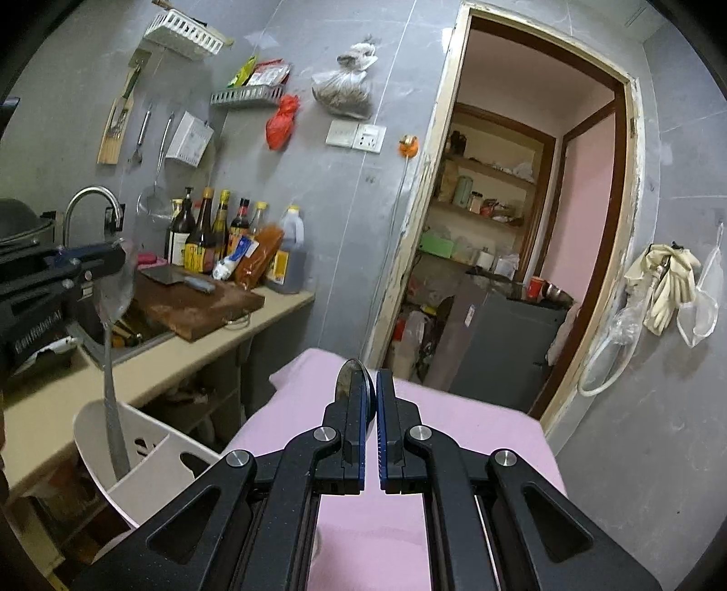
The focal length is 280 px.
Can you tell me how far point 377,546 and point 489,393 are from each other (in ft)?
3.838

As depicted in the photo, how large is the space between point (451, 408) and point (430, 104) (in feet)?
2.625

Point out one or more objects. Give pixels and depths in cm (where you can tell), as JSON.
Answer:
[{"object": "white plastic basket", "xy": [151, 458], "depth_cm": 12.8}, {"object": "steel spoon", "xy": [115, 439]}]

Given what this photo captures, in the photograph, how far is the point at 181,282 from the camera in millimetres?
582

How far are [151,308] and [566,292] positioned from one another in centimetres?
154.9

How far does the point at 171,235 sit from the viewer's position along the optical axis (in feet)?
2.245

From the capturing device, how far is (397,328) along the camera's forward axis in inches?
68.02

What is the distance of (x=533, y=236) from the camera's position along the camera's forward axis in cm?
171.0

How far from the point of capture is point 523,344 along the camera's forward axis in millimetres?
1116

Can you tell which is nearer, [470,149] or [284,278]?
[284,278]

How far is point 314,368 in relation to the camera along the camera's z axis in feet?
1.518

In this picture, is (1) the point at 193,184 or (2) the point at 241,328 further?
(1) the point at 193,184

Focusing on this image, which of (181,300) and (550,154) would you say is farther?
(550,154)

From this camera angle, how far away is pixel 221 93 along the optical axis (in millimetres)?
647

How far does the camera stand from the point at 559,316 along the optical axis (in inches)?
41.96

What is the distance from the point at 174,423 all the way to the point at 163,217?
624mm

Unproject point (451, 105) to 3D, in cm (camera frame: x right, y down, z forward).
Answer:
(26.7, -62.1, 66.7)

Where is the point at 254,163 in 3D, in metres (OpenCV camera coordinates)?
(-0.372, -0.481, 0.800)
